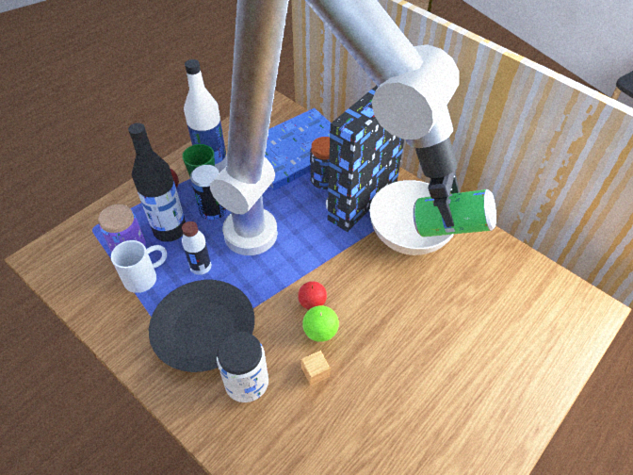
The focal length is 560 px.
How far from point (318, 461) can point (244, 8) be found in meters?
0.745

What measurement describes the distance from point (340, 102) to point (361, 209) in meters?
0.449

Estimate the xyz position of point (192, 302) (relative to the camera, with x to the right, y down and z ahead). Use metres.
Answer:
(-0.256, 0.134, 1.169)

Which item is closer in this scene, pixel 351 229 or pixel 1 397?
pixel 351 229

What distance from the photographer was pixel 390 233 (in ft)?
4.204

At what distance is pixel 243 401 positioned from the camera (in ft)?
3.403

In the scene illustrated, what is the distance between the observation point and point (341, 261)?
1241mm

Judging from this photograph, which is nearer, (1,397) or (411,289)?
(411,289)

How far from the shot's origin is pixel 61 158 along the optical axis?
266.0cm

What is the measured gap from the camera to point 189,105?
4.069 feet

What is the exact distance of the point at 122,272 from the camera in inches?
44.62

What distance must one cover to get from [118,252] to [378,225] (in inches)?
21.99

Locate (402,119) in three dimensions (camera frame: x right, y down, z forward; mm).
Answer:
(119, -163, 760)

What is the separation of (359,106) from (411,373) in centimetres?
53.7

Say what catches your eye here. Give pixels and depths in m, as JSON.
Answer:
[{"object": "bowl", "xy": [399, 219], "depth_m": 1.308}, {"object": "jar", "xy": [120, 225], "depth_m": 1.160}, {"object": "bottle", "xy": [203, 115], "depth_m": 1.247}, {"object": "cube", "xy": [316, 368], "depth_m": 1.042}]

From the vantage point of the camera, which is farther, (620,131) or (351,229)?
(351,229)

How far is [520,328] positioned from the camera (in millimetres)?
1137

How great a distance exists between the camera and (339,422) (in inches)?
40.17
